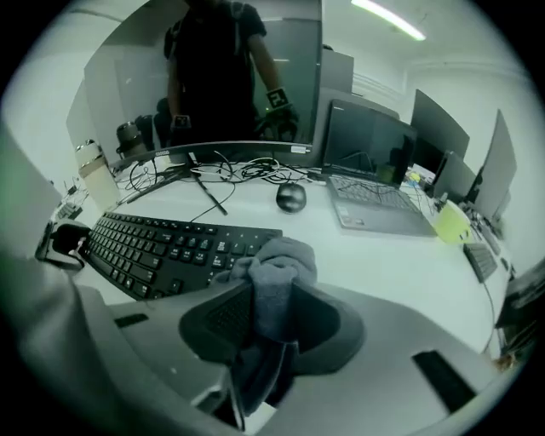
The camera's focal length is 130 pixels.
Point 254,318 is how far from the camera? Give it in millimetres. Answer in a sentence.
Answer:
Along the camera's viewing axis, point 254,318 is 86 millimetres out.
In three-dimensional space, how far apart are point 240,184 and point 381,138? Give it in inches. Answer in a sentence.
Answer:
Between point 240,184 and point 381,138, the distance is 16.9 inches.
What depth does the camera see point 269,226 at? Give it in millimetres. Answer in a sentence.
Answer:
From where the picture was taken, point 269,226 is about 219 millimetres away.
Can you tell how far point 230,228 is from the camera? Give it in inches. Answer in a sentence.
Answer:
The z-distance from the camera to point 230,228 is 6.8 inches.
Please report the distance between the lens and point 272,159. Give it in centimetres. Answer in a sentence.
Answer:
Point 272,159 has a depth from the camera of 38.0 centimetres.
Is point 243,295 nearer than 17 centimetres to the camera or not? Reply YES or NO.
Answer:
YES.
